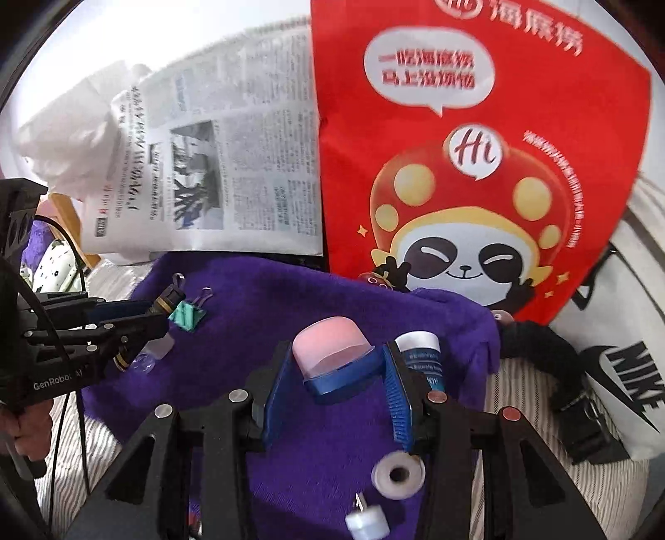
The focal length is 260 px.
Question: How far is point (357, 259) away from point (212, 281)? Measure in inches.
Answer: Straight line: 6.0 inches.

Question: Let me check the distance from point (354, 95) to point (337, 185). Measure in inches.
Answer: Somewhere around 2.6 inches.

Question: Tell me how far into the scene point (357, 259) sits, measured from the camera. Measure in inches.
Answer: That's 8.2 inches.

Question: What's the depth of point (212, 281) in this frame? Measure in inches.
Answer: That's 9.7 inches.

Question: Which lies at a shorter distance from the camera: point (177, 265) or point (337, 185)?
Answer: Point (337, 185), by the look of it.

